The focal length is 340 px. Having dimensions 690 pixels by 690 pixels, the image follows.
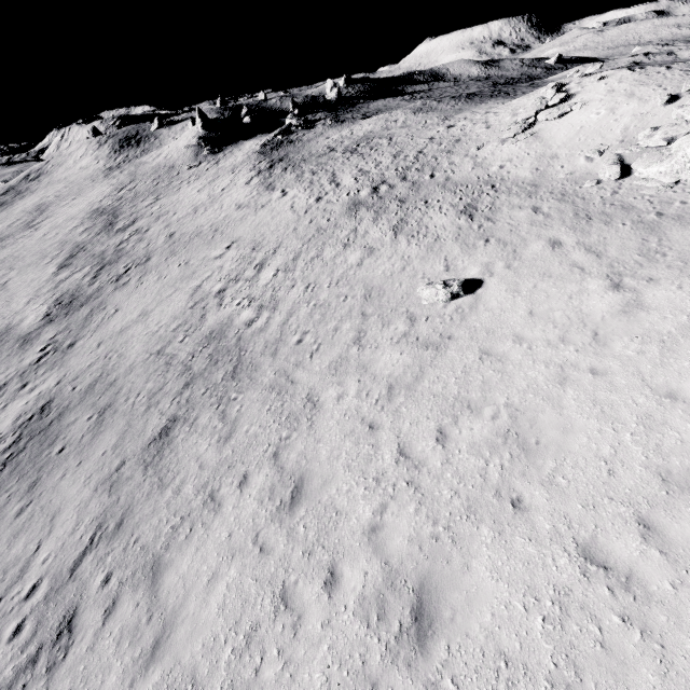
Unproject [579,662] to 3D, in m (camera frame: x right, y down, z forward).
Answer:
(3.46, 4.69, 5.10)

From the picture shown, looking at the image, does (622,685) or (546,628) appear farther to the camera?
(546,628)

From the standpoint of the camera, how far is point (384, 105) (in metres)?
69.8

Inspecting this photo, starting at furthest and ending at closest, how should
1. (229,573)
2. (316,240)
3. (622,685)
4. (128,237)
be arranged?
(128,237)
(316,240)
(229,573)
(622,685)

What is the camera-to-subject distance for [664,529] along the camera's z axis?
5.88 meters

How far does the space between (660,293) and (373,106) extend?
77.7m

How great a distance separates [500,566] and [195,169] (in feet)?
172

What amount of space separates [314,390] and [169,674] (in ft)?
25.3

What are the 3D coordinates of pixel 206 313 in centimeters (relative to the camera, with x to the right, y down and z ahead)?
(-768, -176, 1912)

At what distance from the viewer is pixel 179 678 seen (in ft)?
22.9

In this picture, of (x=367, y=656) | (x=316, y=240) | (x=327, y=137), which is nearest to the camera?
(x=367, y=656)

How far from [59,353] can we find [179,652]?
18727mm

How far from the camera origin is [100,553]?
9.94 meters

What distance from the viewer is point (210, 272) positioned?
73.7 feet

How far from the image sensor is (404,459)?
348 inches

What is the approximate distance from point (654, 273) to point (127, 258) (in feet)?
106

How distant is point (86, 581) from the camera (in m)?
9.38

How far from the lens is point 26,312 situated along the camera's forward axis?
24969 millimetres

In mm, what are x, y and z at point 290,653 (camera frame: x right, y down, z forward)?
(-1042, 5910, 6602)

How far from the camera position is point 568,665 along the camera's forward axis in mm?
5113

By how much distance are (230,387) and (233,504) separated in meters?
5.32

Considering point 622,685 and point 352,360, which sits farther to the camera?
point 352,360

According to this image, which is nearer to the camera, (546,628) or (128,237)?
(546,628)
